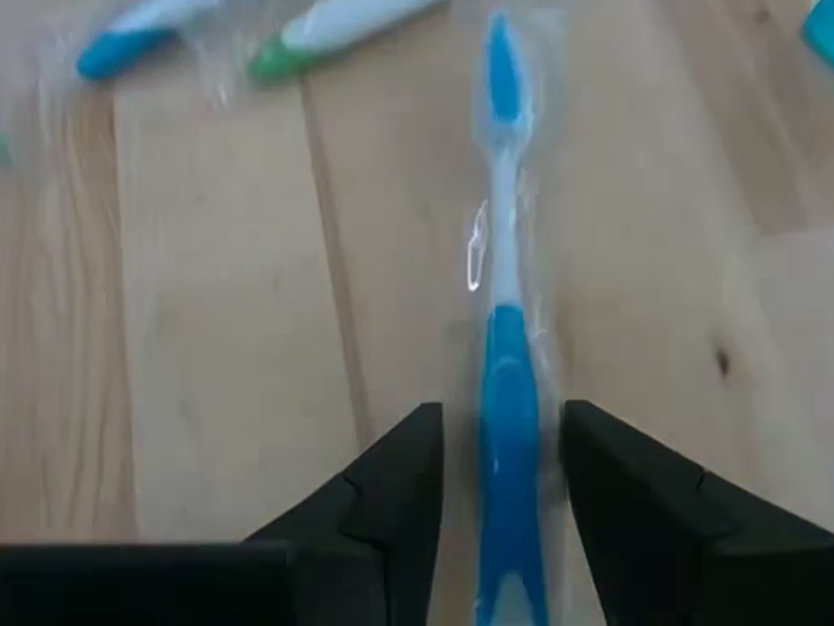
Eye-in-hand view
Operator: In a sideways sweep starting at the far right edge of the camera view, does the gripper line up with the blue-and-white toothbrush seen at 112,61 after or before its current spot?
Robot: after
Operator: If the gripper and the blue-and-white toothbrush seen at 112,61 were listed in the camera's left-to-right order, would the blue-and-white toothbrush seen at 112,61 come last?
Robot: no
